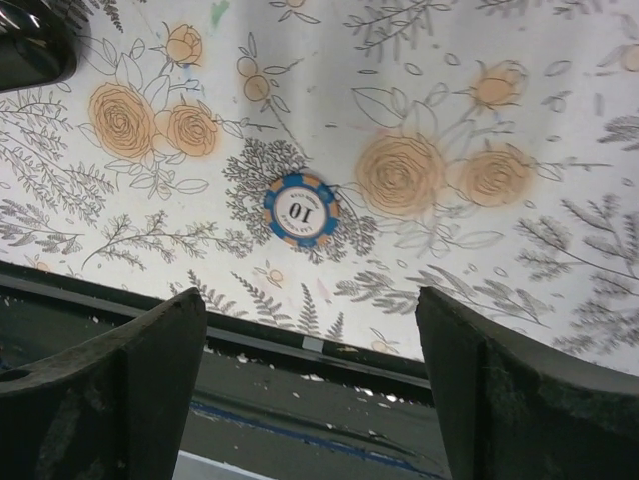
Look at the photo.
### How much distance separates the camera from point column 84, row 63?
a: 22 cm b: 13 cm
a

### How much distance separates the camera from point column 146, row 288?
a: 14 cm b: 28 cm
b

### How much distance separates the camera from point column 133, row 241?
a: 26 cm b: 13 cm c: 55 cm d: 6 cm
a

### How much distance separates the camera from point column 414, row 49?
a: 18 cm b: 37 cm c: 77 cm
a

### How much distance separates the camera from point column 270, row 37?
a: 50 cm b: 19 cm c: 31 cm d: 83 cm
b

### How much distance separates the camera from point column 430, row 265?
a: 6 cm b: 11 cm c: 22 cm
c

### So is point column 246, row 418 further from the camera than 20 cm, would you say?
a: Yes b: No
a

